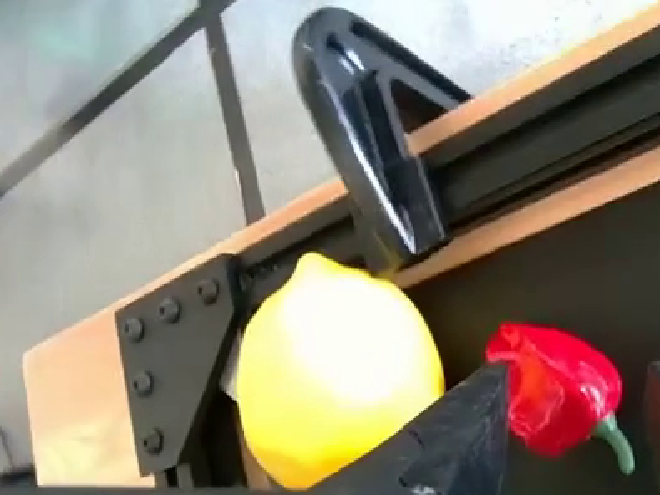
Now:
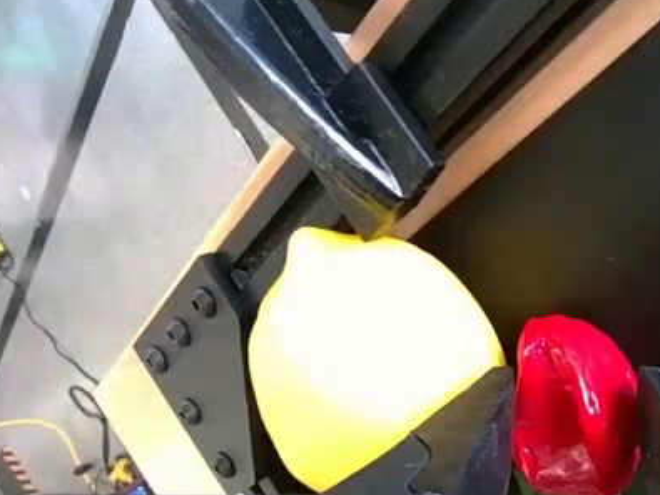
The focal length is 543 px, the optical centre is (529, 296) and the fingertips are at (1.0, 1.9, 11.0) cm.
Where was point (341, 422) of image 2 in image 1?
[315, 403]
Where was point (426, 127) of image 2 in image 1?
[446, 213]
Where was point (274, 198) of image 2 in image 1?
[306, 226]
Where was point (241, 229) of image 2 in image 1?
[267, 242]
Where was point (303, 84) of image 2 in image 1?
[372, 156]
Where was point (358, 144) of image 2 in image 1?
[395, 207]
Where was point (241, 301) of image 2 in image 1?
[239, 300]
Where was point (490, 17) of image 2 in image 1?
[525, 151]
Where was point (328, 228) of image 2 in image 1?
[338, 262]
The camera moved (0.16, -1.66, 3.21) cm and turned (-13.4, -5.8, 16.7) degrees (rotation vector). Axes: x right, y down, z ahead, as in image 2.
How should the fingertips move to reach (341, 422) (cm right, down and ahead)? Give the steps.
Match in image 1: (315, 403)
Lens distortion: small
Corrected for the turn = (315, 403) rotated by (13.4, 5.8, -16.7) degrees = (400, 321)
Shift in y = 321 - 422 = -101 px
Pixels from centre = 321 - 296 = 25 px
Depth = (focal length * move down - pixels from centre * move ahead) / shift = (543 * (-1.66) - 25 * 3.21) / (-101) = (-901.38 - 80.25) / (-101) = -981.63 / (-101) = 9.7 cm
Right of the camera = (x - centre x) * depth / focal length = (341 - 529) * 9.7 / 543 = -3.4 cm
Down from the camera = (y - centre y) * depth / focal length = (422 - 296) * 9.7 / 543 = 2.3 cm
Offset = (right, down, depth) - fingertips = (-3.4, 2.3, 9.7) - (1.0, 1.9, 11.0) = (-4.4, 0.4, -1.3) cm
Is that point where the fingertips would close? maybe
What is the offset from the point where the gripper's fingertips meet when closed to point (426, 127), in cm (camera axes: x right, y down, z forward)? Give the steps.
Match in image 1: (446, 213)
Lens distortion: small
Corrected for the turn = (446, 213) rotated by (13.4, 5.8, -16.7) degrees = (457, 101)
Shift in x = 457 - 426 = 31 px
Pixels from centre = 457 - 529 = -72 px
Depth = (focal length * move right - pixels from centre * move ahead) / shift = (543 * 0.16 - (-72) * 3.21) / 31 = (86.88 - (-231.12)) / 31 = 318 / 31 = 10.3 cm
Right of the camera = (x - centre x) * depth / focal length = (426 - 529) * 10.3 / 543 = -2.0 cm
Down from the camera = (y - centre y) * depth / focal length = (127 - 296) * 10.3 / 543 = -3.2 cm
Offset = (right, down, depth) - fingertips = (-2.0, -3.2, 10.3) - (1.0, 1.9, 11.0) = (-3.0, -5.1, -0.7) cm
Is that point where the fingertips would close? no
